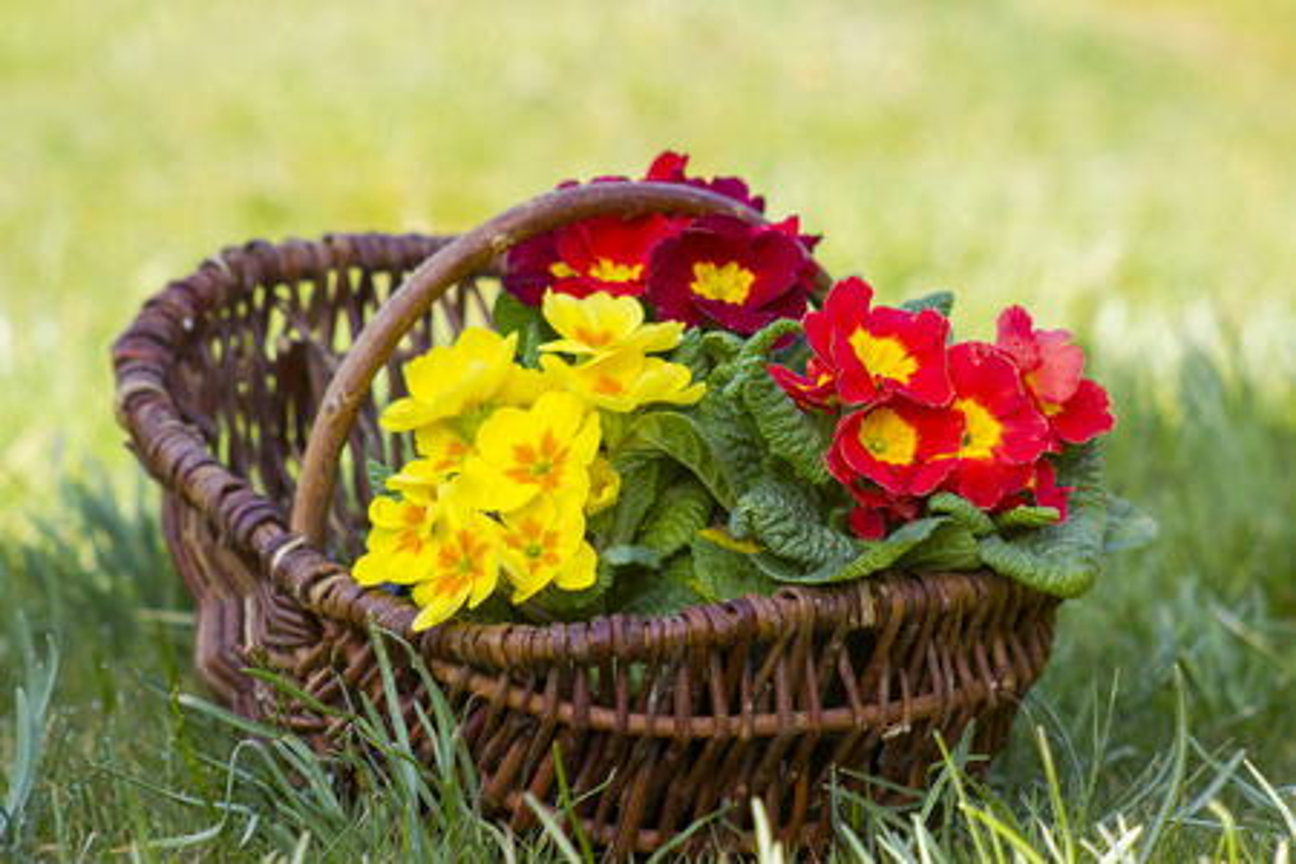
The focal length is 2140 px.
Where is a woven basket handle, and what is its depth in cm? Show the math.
Position in the image: (450, 275)
Edges: (295, 499), (658, 182)
Apparent size = √((658 - 295)² + (499 - 182)²) = 482 px
Actual size ≈ 15.8 cm
Distance = focal length · actual size / apparent size = 2140 · 15.8 / 482 = 70.1 cm
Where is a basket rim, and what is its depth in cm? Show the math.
Position in the image: (338, 580)
Edges: (113, 355), (1029, 588)
Apparent size = √((1029 - 113)² + (588 - 355)²) = 945 px
Actual size ≈ 31.9 cm
Distance = focal length · actual size / apparent size = 2140 · 31.9 / 945 = 72.2 cm
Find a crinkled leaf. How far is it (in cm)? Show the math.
Position in the image: (862, 557)
Edges: (767, 574), (946, 519)
Apparent size = √((946 - 767)² + (574 - 519)²) = 187 px
Actual size ≈ 5.8 cm
Distance = focal length · actual size / apparent size = 2140 · 5.8 / 187 = 66.4 cm
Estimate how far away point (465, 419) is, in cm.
71.2
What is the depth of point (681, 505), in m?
0.718
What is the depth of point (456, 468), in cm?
70.0
